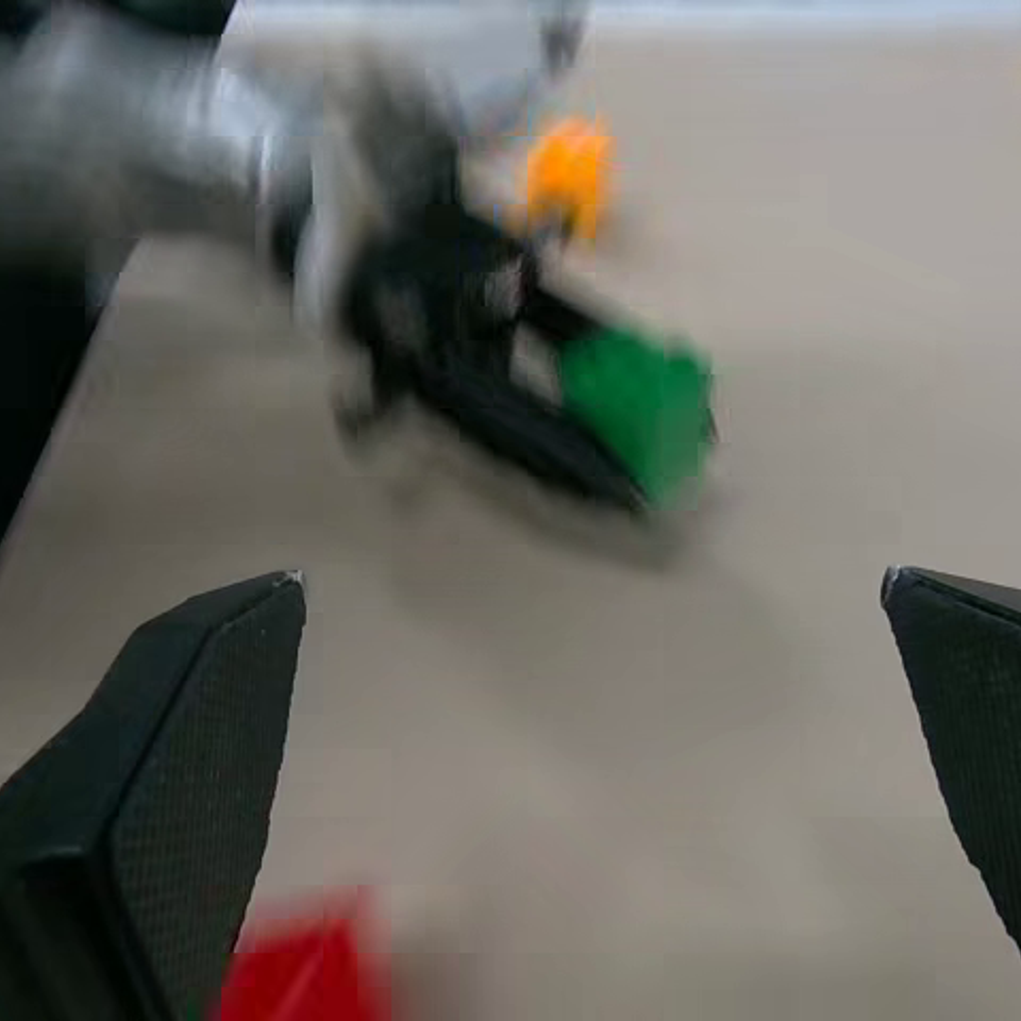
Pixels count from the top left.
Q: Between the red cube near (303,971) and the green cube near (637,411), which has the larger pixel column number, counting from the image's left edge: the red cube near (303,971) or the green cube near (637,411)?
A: the green cube
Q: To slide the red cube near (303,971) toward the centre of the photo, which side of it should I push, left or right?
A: left
